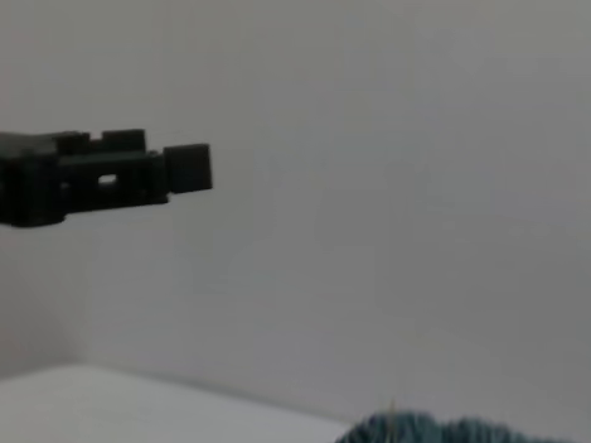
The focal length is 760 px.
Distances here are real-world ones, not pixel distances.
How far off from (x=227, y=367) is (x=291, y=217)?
0.495 ft

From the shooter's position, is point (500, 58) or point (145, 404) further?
point (145, 404)

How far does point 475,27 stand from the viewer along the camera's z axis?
45.5cm

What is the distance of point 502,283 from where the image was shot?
18.10 inches

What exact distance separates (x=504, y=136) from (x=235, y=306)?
10.65 inches

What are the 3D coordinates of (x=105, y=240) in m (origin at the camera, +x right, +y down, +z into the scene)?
(-0.174, 0.018, 0.714)

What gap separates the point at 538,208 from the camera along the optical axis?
17.30 inches

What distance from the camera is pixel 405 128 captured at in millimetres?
494

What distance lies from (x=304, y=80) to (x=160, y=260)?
0.725 ft

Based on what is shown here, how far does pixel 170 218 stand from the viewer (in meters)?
0.656

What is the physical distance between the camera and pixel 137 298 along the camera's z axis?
0.698 m

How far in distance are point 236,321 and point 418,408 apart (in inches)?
7.01

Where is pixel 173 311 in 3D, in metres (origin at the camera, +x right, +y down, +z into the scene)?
(-0.106, 0.078, 0.670)

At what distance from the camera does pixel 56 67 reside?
0.718 m

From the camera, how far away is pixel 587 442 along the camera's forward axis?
1.423 ft

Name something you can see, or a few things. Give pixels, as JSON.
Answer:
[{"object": "waistband", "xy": [415, 437]}]

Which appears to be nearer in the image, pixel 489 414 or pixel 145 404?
pixel 489 414
